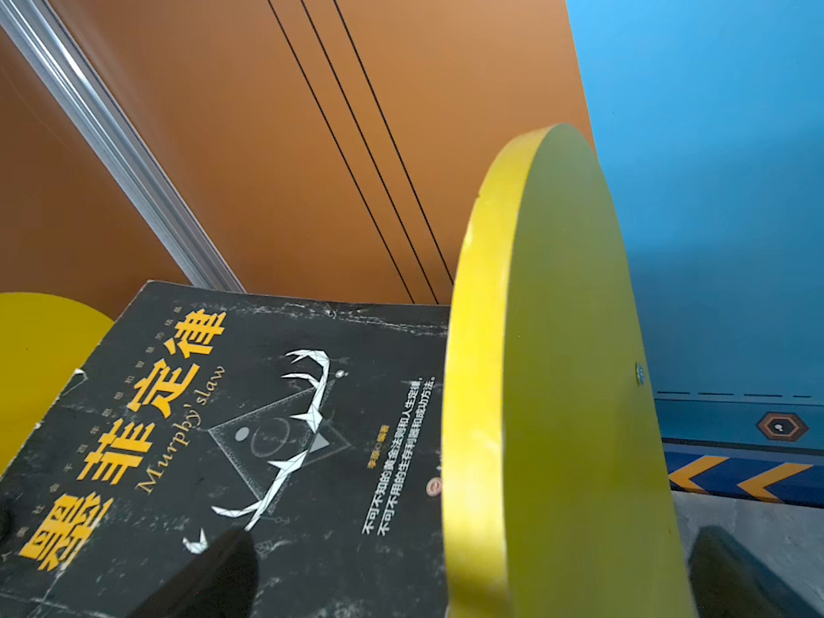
<question>The black cover at (263, 460): nearer than 30 centimeters to the end effector's fingertips? (Y/N)</question>
<answer>Y</answer>
